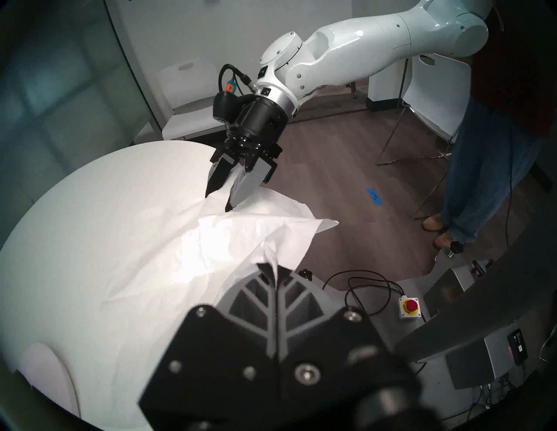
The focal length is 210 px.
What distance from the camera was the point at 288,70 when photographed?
29.8 cm

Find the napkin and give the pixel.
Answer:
(186, 256)

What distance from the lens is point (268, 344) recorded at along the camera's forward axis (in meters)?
0.067

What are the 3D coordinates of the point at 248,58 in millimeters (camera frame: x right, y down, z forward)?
(-239, -1296, 1624)

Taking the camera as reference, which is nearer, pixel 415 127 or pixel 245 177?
pixel 245 177

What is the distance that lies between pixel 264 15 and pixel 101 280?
2032mm

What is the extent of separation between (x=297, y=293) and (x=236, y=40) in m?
2.021

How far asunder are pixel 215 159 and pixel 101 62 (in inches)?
61.37

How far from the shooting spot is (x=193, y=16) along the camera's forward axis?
1289 mm

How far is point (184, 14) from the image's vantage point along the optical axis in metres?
1.260

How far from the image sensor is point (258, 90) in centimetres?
30.5

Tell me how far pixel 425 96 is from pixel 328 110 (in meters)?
1.399

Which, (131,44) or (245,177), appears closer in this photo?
(245,177)

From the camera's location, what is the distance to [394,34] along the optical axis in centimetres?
25.6

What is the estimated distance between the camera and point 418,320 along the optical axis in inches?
27.78

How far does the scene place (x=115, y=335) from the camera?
8.51 inches

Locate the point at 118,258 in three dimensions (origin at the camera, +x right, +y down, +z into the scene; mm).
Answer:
(-245, 68, 298)

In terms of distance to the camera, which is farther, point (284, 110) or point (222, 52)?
point (222, 52)
